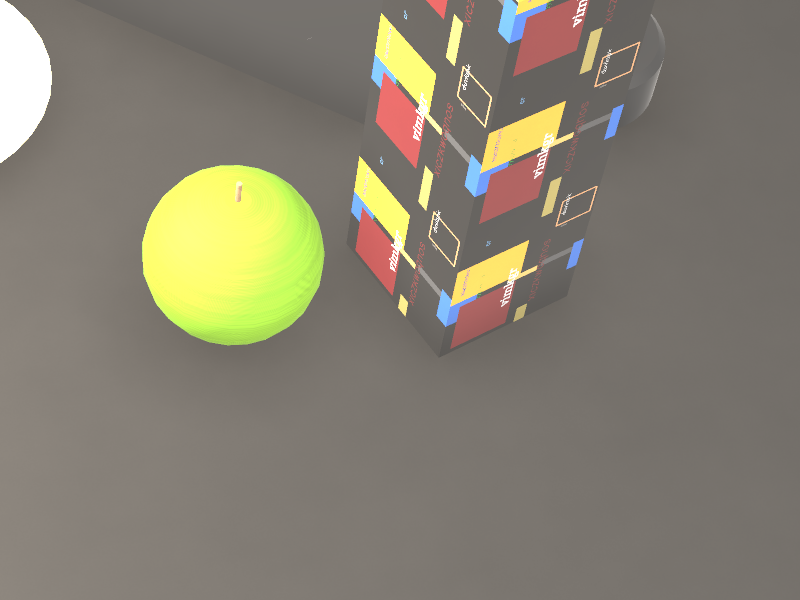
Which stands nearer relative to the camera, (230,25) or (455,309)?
(455,309)

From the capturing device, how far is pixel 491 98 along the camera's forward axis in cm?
73.4

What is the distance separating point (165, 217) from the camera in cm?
81.1

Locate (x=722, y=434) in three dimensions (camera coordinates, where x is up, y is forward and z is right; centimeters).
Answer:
(-5.9, 85.0, 14.0)

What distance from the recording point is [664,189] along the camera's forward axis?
93.7 cm

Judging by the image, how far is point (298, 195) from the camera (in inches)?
32.57

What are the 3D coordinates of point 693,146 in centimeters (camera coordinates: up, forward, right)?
(7.5, 95.8, 14.4)

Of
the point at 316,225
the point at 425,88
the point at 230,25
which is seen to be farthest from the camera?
the point at 230,25

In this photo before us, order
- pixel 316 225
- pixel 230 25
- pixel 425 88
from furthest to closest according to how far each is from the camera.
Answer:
1. pixel 230 25
2. pixel 316 225
3. pixel 425 88

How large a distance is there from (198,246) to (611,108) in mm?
177

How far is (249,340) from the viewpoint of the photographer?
2.701 ft

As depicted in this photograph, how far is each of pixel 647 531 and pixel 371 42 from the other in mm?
259

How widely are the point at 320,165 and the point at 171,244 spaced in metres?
0.136

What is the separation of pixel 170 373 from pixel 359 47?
0.182m

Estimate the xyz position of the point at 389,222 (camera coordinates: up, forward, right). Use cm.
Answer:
(3.4, 84.6, -0.5)

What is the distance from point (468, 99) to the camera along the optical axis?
0.748 metres

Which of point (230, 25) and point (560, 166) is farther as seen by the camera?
point (230, 25)

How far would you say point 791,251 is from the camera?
3.025 feet

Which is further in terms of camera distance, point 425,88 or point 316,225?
point 316,225

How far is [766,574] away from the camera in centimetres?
80.8

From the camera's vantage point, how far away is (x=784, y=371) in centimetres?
87.6

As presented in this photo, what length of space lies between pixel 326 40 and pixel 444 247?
150mm

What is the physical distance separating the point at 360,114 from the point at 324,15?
58mm
